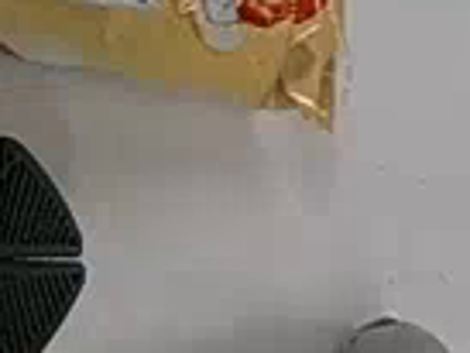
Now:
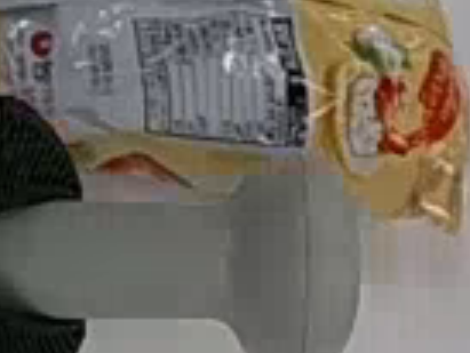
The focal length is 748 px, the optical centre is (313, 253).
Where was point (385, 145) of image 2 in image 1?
[246, 13]
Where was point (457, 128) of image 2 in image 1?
[329, 7]
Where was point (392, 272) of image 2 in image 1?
[257, 173]
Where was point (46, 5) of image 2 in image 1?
out of view
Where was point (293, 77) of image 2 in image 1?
out of view
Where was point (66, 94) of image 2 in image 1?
out of view
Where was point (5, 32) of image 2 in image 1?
out of view
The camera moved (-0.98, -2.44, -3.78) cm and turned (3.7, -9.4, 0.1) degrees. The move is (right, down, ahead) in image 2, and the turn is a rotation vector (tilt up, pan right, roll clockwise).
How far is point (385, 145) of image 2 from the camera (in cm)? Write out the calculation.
Same point in image 1: (246, 13)
Lens distortion: small
Corrected for the turn = (246, 13) rotated by (-3.7, 9.4, -0.1) degrees = (369, 66)
Parallax in y = 66 - 145 = -79 px
Pixels from centre = 66 - 253 = -187 px
Depth = (focal length · move down - pixels from centre · move ahead) / parallax = (748 · (-2.44) - (-187) · (-3.78)) / (-79) = (-1825.12 - 706.86) / (-79) = -2531.98 / (-79) = 32.1 cm
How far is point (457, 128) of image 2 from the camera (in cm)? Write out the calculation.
Same point in image 1: (329, 7)
Lens distortion: small
Corrected for the turn = (329, 7) rotated by (-3.7, 9.4, -0.1) degrees = (451, 56)
Parallax in y = 56 - 128 = -72 px
Pixels from centre = 56 - 253 = -197 px
Depth = (focal length · move down - pixels from centre · move ahead) / parallax = (748 · (-2.44) - (-197) · (-3.78)) / (-72) = (-1825.12 - 744.66) / (-72) = -2569.78 / (-72) = 35.7 cm
